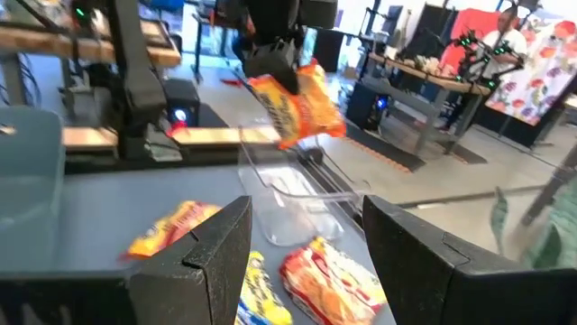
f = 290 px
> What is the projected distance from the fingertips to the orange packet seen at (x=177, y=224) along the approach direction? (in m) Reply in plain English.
The forward offset of the orange packet seen at (x=177, y=224) from the gripper's fingertips along the approach axis is 0.223 m.
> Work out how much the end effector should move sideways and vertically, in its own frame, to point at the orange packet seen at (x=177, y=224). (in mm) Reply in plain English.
To line the gripper up with the orange packet seen at (x=177, y=224) in its own frame, it should move 150 mm to the left and 151 mm down.
